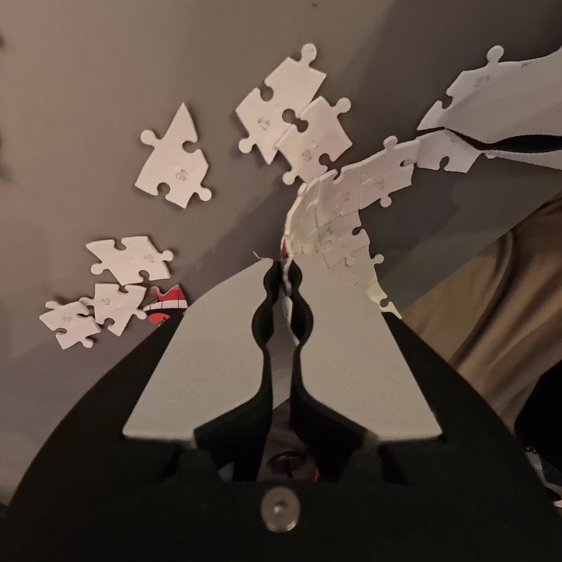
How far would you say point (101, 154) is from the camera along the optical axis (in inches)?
5.32

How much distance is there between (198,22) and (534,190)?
0.191m

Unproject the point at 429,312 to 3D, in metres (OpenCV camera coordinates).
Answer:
(0.133, 0.029, 0.290)

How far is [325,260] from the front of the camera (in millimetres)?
179

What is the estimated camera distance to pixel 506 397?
31.7 cm

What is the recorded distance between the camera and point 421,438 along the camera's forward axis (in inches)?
2.44

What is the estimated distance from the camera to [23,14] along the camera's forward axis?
0.347ft

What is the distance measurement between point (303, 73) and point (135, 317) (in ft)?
0.505

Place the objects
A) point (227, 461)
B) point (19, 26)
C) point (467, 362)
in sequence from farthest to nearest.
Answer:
point (467, 362) → point (19, 26) → point (227, 461)

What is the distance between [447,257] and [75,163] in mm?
207

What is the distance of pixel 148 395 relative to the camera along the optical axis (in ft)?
0.231

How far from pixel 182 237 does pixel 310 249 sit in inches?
2.58

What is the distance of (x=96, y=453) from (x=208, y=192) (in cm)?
11.5

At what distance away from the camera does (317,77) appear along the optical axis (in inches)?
5.07

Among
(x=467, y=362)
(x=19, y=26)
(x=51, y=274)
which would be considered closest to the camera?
(x=19, y=26)

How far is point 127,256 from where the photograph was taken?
164 mm

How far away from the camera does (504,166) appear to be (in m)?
0.171

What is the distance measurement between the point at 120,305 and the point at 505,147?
0.198m

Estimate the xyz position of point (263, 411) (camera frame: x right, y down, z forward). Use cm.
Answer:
(-0.4, 2.9, 7.2)

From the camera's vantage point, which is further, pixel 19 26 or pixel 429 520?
pixel 19 26

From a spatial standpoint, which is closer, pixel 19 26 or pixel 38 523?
pixel 38 523

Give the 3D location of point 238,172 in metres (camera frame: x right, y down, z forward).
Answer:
(-0.020, -0.050, 0.149)
